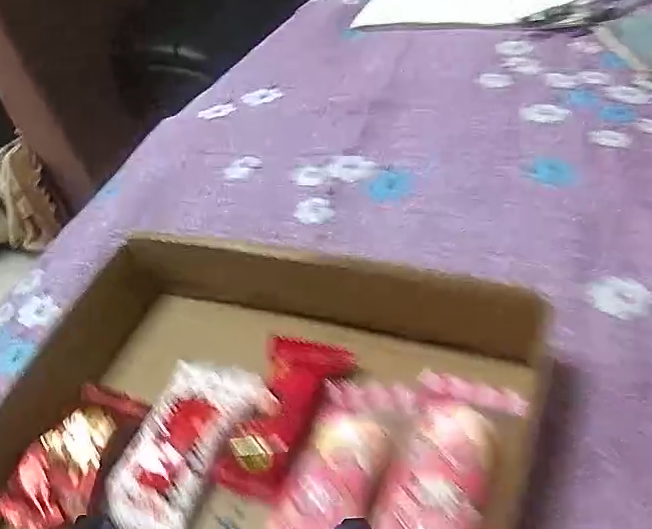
[INFO] depth at the point at (410,168): 32.7 centimeters.
[INFO] sensor-to-point at (24,244) distance: 162.8 centimeters.
[INFO] farther from camera (the point at (23,28) vs the point at (29,181)): The point at (29,181).
